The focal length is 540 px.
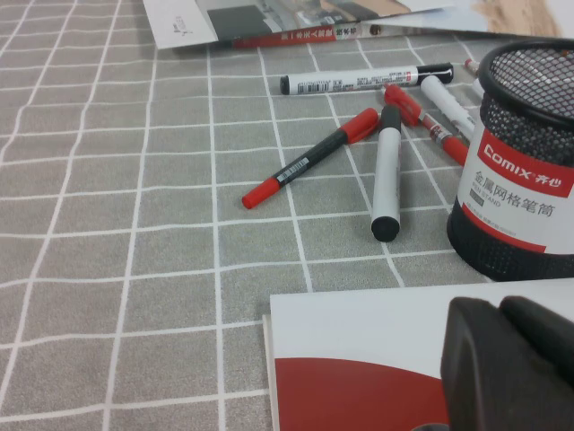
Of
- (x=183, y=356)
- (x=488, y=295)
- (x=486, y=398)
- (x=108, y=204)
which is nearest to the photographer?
(x=486, y=398)

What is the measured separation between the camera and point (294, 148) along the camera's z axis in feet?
1.29

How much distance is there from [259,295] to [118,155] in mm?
166

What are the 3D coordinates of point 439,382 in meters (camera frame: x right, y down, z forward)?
(0.070, 0.071, 0.243)

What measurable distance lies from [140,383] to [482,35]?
467mm

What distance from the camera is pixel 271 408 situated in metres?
0.24

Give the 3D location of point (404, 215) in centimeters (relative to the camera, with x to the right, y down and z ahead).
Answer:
(7.6, -0.5, 33.6)

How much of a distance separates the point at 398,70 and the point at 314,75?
0.234ft

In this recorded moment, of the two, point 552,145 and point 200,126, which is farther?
point 200,126

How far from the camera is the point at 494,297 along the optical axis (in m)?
0.28

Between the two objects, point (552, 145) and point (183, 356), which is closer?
point (552, 145)

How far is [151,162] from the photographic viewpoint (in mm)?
378

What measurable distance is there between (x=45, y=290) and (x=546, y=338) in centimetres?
26.1

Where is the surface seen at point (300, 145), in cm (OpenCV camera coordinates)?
(1.4, -5.7, 39.6)

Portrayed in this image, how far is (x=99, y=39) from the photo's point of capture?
538mm

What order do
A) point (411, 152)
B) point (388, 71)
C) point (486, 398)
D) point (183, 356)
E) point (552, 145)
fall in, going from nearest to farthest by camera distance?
point (486, 398) → point (552, 145) → point (183, 356) → point (411, 152) → point (388, 71)

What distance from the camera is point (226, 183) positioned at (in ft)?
1.18

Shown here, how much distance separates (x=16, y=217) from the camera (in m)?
0.34

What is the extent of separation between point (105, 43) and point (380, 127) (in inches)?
11.71

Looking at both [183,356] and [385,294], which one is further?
[385,294]

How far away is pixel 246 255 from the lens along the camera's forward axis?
0.31 m

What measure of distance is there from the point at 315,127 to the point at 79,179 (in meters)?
0.17

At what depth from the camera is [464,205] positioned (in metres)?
0.30
